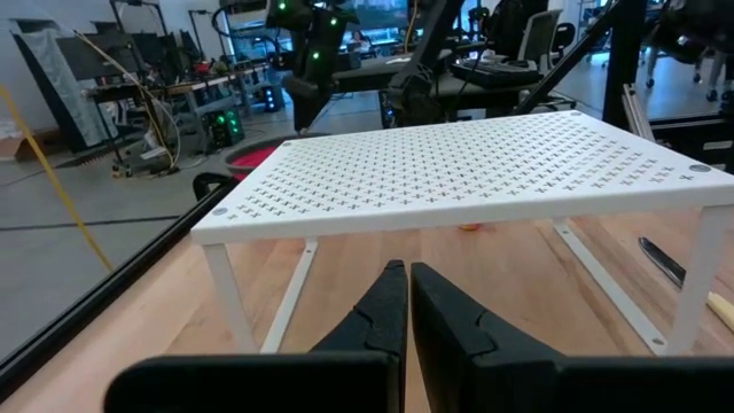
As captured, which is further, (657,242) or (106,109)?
(106,109)

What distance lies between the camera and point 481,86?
3.442 ft

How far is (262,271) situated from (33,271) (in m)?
2.88

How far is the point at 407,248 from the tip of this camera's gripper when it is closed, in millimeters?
328

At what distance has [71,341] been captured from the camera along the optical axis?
35.7 centimetres

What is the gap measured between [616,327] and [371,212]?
0.22 metres

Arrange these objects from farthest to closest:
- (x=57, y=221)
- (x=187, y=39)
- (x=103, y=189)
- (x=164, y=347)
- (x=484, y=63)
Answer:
(x=187, y=39) → (x=103, y=189) → (x=57, y=221) → (x=484, y=63) → (x=164, y=347)

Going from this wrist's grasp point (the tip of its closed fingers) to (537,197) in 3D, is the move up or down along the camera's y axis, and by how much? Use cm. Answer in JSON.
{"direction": "up", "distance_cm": 2.6}

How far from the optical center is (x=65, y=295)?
209.2 cm

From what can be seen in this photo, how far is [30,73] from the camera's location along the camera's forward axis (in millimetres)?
4309

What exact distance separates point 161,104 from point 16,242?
1861 millimetres

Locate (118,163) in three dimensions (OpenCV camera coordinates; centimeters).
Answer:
(-282.7, -52.9, 414.1)

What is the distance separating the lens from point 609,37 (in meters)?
0.63

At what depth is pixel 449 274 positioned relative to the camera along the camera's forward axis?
377mm

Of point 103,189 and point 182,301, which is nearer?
point 182,301

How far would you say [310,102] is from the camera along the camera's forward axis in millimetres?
633

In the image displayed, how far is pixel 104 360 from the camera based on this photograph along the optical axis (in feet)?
1.07

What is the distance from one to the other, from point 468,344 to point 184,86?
4.87 meters

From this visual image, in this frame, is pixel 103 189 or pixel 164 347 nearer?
pixel 164 347

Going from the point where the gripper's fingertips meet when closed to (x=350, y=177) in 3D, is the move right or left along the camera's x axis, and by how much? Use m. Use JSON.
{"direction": "left", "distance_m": 0.025}

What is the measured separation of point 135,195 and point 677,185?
4139 millimetres

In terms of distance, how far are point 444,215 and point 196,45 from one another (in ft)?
17.15

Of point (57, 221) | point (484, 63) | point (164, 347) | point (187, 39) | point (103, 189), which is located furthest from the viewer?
point (187, 39)

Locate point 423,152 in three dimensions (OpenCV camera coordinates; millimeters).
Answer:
(45, -49, 313)

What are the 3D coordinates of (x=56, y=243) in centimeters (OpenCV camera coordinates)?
(-235.9, 25.0, 276.6)

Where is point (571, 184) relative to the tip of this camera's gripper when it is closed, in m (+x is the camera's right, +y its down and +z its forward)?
(0.107, -0.034, 0.104)

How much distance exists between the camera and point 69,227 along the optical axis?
9.928 feet
